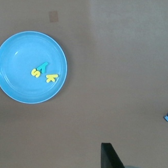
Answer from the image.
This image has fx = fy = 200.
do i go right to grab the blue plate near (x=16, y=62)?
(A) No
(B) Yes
A
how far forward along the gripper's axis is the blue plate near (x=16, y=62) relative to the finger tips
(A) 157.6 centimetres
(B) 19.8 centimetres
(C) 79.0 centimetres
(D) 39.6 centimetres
D
